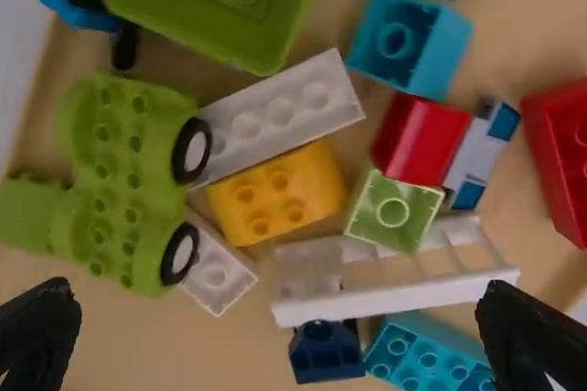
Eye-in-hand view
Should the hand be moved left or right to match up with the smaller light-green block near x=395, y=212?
right
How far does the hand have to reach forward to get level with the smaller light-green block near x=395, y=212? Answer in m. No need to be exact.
0.08 m
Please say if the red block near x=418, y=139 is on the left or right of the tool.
right
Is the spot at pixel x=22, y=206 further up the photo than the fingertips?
yes
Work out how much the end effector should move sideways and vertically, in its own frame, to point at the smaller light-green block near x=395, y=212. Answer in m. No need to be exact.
0.05 m to the right; 0.03 m down
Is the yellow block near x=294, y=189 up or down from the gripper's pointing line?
down
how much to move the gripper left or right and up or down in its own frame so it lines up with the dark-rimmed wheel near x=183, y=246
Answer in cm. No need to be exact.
4 cm to the left; 5 cm down
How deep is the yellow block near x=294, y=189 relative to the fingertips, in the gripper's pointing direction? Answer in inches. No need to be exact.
3 in
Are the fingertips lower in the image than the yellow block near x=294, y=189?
yes
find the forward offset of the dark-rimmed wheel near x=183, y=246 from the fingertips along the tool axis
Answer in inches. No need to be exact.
3 in
